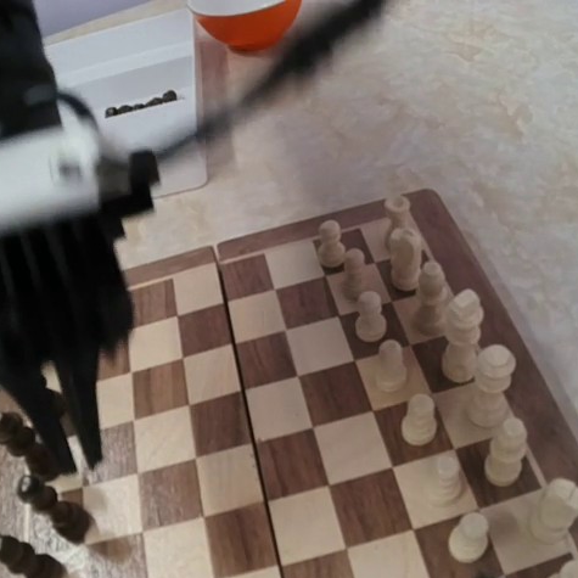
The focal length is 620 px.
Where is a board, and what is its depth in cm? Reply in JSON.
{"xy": [344, 481], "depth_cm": 27.1}
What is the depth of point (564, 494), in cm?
21.2
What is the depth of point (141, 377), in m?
0.329
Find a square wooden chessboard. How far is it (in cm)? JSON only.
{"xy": [306, 493], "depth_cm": 27.1}
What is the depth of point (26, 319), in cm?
10.9
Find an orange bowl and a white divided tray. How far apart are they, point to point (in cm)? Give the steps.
Orange bowl: at (250, 24), depth ≈ 55.4 cm
White divided tray: at (125, 54), depth ≈ 63.5 cm
Gap across the image ≈ 13.8 cm
Depth gap = 63.5 - 55.4 = 8.1 cm
Straight-line distance = √(gap across the image² + depth gap²) = √(13.8² + 8.1²) = 16.0 cm
